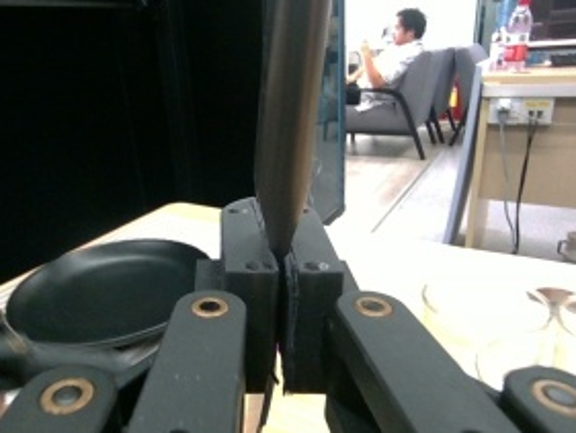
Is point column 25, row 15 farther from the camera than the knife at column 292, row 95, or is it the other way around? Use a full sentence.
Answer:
For point column 25, row 15 versus the knife at column 292, row 95, the deeper object is point column 25, row 15.
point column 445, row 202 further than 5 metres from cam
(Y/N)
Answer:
N
